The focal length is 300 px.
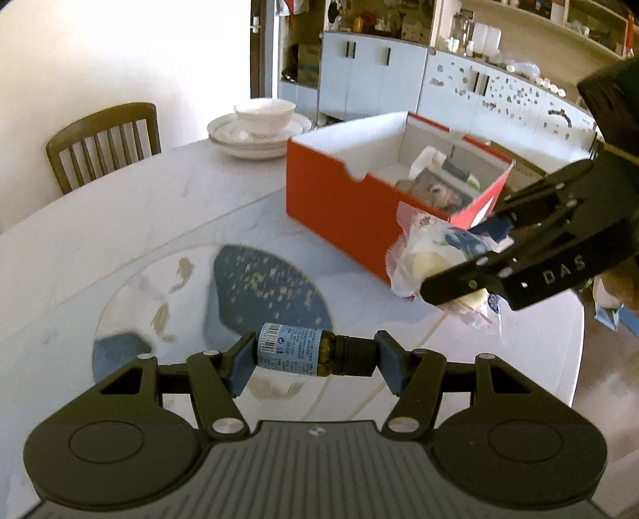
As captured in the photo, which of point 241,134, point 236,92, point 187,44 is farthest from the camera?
point 236,92

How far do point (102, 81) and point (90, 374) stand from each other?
1080mm

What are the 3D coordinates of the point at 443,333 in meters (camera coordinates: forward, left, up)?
(0.278, -0.129, -0.069)

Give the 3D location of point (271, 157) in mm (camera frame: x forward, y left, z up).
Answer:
(520, 83, 199)

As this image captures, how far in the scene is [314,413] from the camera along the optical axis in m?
0.218

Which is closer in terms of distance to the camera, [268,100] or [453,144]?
[453,144]

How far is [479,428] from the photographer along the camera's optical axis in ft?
0.173

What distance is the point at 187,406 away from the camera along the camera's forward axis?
0.688 ft

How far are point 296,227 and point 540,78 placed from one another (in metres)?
1.912

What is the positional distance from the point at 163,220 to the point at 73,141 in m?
0.834

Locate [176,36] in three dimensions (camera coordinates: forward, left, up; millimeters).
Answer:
(800, 540, 883)

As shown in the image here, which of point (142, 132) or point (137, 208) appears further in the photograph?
point (142, 132)

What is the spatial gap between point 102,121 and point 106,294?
90.4 centimetres

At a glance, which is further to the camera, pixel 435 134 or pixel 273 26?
pixel 273 26

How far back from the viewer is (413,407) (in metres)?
0.066

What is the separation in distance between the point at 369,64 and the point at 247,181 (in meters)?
2.072

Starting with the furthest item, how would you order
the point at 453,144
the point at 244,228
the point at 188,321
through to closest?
the point at 453,144 > the point at 244,228 > the point at 188,321

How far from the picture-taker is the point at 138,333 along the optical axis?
25.2 centimetres

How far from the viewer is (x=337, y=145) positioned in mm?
393

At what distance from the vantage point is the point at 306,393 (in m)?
0.229

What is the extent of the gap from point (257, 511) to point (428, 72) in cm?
220.2

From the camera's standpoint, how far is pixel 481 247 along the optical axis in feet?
0.565

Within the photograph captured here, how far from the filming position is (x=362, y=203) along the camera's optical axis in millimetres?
293
